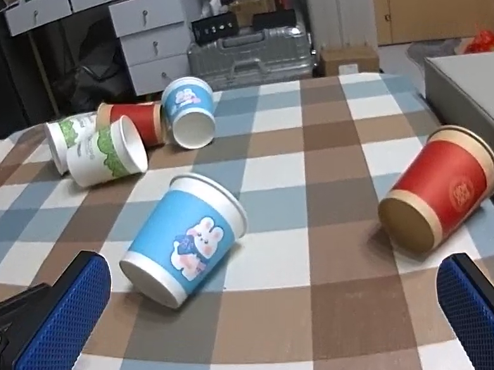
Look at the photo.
Operator: In the picture, if the blue cup at (196,222) slid a little to the right, would the sideways gap between the blue cup at (196,222) and the red cup at (456,169) widen?
Robot: no
Operator: Which edge should a side-to-side scan start from, right or left, if the red cup at (456,169) is meant to come after the blue cup at (196,222)?
Robot: left
